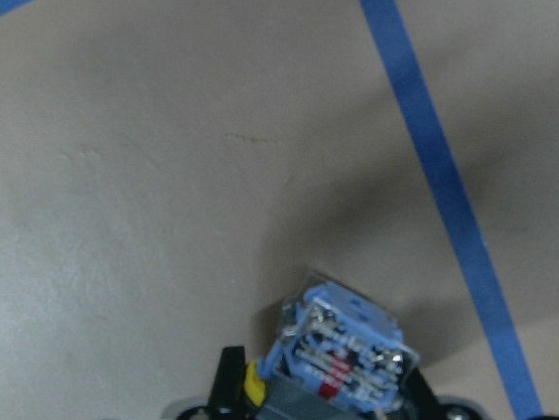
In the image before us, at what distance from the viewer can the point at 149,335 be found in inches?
6.37

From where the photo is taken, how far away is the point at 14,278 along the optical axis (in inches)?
6.26

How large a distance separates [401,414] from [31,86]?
0.150 metres

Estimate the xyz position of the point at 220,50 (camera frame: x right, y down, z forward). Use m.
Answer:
(-0.018, -0.049, 0.142)

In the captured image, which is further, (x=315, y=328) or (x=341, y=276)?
(x=341, y=276)

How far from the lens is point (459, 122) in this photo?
144mm

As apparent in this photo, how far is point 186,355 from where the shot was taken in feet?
0.534

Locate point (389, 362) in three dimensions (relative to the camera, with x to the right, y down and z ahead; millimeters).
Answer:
(31, 43, 132)

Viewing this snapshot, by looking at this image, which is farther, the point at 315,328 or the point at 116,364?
the point at 116,364

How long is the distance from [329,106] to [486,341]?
95 millimetres

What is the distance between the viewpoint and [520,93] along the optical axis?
0.142 metres

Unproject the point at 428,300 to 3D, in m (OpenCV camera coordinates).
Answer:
(0.049, 0.030, 0.155)

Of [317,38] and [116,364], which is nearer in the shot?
[317,38]

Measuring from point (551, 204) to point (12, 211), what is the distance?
0.175 meters

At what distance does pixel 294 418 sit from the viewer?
0.433 feet

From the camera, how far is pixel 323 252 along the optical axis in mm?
153

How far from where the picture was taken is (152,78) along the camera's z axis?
0.474 feet

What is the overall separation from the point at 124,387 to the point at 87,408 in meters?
0.016

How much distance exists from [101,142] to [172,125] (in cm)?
2.4

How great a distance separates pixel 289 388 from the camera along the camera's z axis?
0.132 meters

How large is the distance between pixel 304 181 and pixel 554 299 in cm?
9.2
